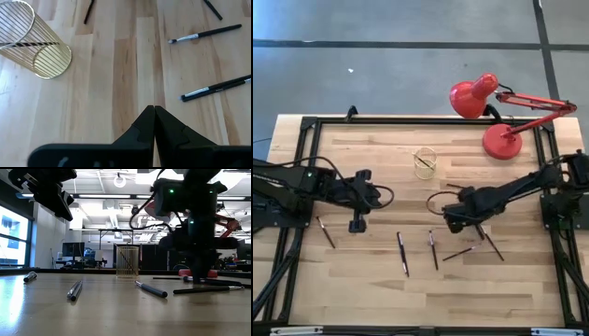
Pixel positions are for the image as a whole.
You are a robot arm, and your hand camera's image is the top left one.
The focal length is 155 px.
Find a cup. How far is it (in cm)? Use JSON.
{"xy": [29, 40], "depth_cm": 20.5}
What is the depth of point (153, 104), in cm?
25.1
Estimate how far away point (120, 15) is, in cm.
31.7
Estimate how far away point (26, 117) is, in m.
0.26
